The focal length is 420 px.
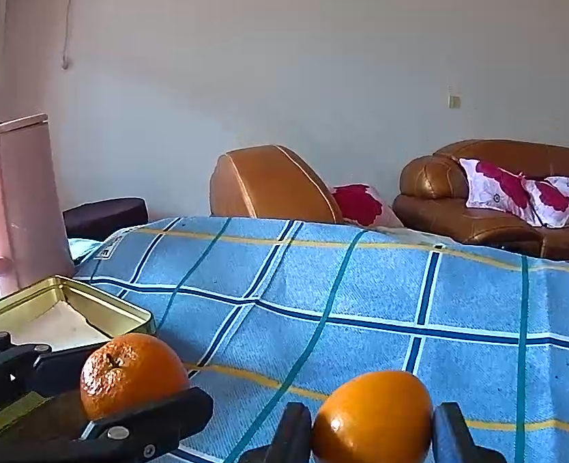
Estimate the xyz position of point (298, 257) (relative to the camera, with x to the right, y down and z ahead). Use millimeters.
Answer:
(13, 24, 389)

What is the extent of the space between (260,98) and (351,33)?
0.705 metres

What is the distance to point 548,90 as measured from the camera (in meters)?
2.701

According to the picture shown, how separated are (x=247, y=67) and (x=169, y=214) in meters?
1.000

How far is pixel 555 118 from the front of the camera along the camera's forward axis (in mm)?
2762

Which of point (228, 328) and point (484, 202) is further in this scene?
point (484, 202)

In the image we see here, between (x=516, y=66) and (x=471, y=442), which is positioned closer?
(x=471, y=442)

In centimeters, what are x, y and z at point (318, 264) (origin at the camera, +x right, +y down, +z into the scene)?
(3.1, 3.0, 37.3)

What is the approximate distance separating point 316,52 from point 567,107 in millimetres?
2073

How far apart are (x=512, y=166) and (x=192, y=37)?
7.192ft

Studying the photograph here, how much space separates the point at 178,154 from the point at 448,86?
5.949 ft

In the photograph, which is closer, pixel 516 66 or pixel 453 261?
pixel 453 261

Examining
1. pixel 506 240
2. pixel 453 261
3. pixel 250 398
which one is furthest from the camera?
pixel 506 240

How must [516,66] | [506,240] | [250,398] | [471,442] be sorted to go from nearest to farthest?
[471,442], [250,398], [506,240], [516,66]

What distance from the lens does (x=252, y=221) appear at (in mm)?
451

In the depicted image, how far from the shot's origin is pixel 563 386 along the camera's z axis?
0.214 metres

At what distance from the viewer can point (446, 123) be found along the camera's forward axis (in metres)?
2.678

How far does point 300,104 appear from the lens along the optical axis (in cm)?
252.2

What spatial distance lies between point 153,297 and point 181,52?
2.292 metres

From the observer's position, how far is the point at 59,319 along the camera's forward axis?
0.375m

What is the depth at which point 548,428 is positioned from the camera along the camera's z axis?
0.609 ft

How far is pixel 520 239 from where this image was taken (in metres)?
1.905

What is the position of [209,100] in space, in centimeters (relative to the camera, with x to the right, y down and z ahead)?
(-47.3, -79.5, 242.7)
